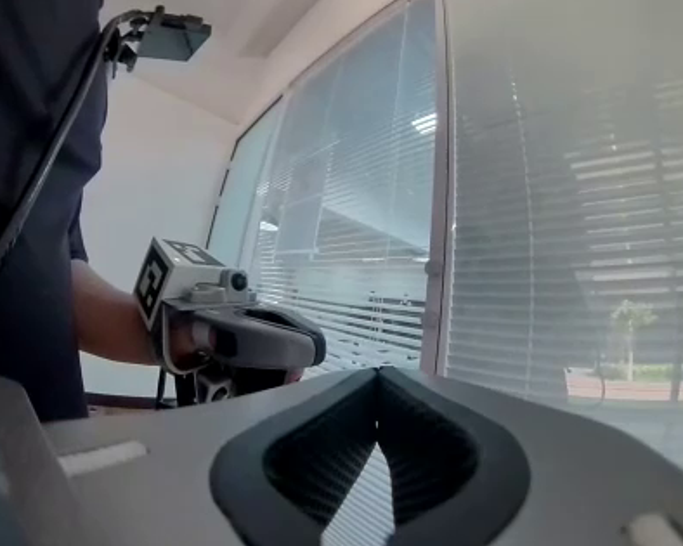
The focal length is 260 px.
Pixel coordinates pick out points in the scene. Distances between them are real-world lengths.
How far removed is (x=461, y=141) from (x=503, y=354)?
42.0cm

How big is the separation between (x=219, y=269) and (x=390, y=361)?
15.86 inches

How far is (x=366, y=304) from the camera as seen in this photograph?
61.5 centimetres

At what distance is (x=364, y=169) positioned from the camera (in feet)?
2.304

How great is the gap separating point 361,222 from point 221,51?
253.5 cm

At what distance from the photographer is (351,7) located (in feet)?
3.345

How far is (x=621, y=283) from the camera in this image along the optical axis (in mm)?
236

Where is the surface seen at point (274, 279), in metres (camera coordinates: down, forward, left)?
(0.027, 0.973, 0.246)

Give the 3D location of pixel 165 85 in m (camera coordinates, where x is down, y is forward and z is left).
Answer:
(-1.440, 1.638, 1.484)

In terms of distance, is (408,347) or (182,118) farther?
(182,118)

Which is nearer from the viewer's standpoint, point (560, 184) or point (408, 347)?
point (560, 184)

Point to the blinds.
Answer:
(664, 238)

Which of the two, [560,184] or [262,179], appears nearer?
[560,184]

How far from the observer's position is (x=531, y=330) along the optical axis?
13.00 inches

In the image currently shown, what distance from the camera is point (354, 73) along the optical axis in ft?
2.801

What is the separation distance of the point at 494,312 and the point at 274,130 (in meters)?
1.384

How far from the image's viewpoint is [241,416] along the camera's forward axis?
0.243ft

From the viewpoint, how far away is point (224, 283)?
0.247 meters
